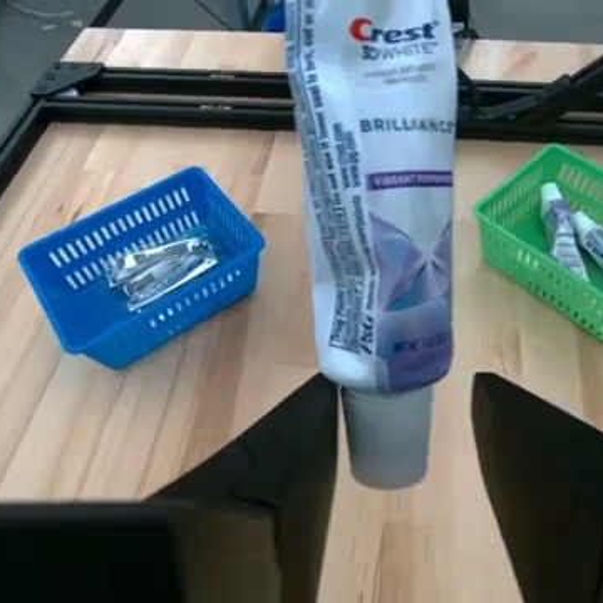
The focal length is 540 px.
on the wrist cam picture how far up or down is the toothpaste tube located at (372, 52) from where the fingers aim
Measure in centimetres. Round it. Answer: up: 6
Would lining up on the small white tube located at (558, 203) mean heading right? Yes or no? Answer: Yes
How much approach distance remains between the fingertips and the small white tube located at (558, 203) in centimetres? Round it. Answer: 36
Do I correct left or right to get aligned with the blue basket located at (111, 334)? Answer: left
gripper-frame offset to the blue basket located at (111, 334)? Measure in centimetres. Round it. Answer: left: 18, down: 8 and forward: 23
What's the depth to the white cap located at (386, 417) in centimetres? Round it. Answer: 10
